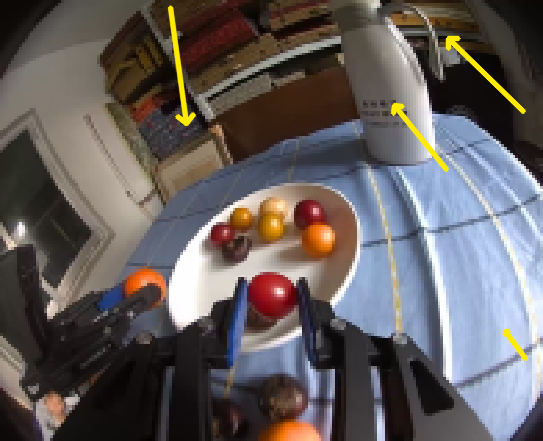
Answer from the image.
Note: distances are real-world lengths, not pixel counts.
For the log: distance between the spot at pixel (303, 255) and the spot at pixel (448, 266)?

16.4 cm

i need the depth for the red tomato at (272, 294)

11.5 cm

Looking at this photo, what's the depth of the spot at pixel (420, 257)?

17.3 cm

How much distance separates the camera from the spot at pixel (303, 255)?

24.0 cm

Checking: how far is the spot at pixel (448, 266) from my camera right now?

15.0 cm

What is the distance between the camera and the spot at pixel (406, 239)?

19.7 cm

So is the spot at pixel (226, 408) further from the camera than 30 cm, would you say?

Nope

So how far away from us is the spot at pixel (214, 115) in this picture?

109.8 cm

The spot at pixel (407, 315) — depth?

14.4 cm

